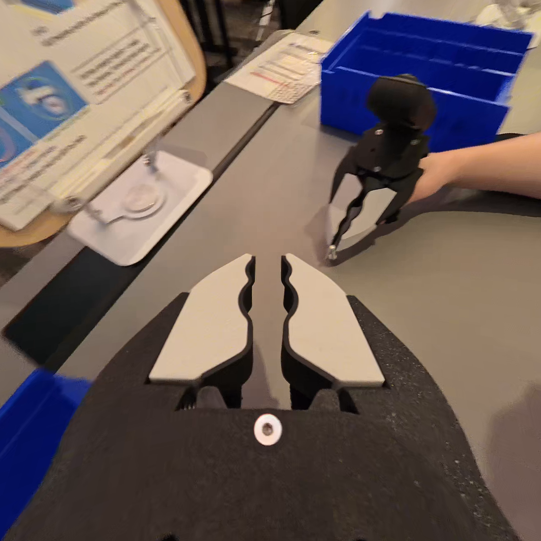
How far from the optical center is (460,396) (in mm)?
253

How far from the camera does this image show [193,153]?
452 mm

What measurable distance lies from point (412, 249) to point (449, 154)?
12.9cm

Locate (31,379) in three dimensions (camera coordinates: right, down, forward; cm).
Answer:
(-20.2, 9.2, 19.2)

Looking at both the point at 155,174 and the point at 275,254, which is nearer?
the point at 275,254

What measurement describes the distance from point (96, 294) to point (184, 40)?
0.362 metres

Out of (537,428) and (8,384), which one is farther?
(8,384)

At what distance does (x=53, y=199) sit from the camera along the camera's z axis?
221mm

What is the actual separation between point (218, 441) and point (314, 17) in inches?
44.37

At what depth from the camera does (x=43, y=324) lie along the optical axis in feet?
1.054

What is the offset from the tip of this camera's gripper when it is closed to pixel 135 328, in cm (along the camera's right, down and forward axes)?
(-18.4, 8.8, 16.6)

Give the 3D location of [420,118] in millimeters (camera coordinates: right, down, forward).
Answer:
(137, -139, 208)

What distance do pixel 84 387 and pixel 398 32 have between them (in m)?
0.744

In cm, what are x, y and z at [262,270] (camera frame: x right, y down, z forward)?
(-1.2, 0.0, 33.5)

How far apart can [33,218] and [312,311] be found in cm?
28.3

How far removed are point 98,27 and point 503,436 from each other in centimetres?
57.9

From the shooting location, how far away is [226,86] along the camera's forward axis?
546 mm

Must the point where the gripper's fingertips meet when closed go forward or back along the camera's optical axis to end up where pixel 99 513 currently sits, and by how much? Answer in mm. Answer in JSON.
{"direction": "back", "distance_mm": 106}

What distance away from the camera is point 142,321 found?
12.37 inches

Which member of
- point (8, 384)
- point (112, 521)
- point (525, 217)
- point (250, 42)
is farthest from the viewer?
point (250, 42)

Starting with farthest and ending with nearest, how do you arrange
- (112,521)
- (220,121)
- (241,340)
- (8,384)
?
(220,121) → (8,384) → (241,340) → (112,521)

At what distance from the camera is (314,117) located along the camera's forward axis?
1.557ft

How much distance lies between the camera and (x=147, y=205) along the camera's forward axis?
38.7 centimetres

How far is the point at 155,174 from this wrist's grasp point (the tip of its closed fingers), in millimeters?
394

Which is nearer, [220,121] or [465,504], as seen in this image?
[465,504]

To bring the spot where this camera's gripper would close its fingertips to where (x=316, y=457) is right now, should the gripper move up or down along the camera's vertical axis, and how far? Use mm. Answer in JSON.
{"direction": "down", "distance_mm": 45}

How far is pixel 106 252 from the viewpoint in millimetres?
361
